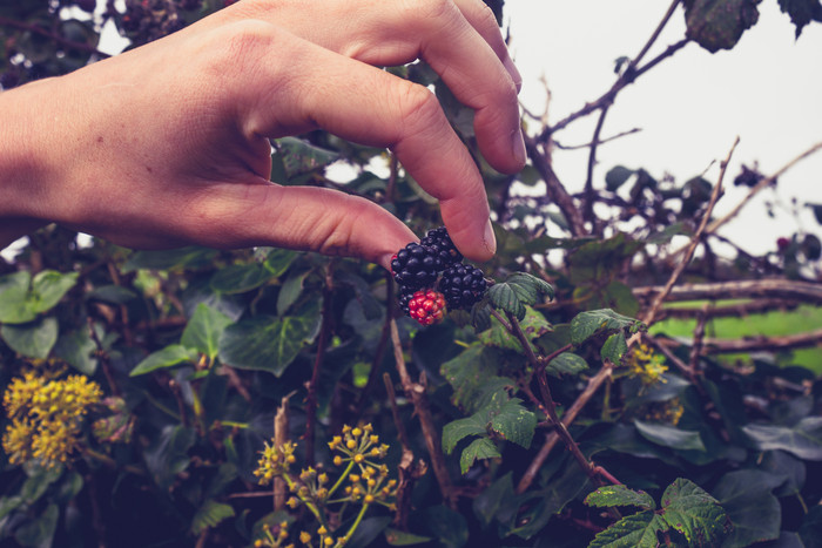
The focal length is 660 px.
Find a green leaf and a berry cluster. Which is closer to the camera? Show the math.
Green leaf: pixel (267, 342), depth ≈ 27.4 cm
Berry cluster: pixel (435, 278), depth ≈ 21.0 cm
Comparison: 21.0 < 27.4
Closer: berry cluster
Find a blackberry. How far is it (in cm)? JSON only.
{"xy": [462, 285], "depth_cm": 20.1}
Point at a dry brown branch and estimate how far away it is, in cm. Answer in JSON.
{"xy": [424, 418], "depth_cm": 24.3}
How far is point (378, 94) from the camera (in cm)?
21.3
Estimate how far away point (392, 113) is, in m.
0.214
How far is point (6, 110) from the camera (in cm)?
26.0
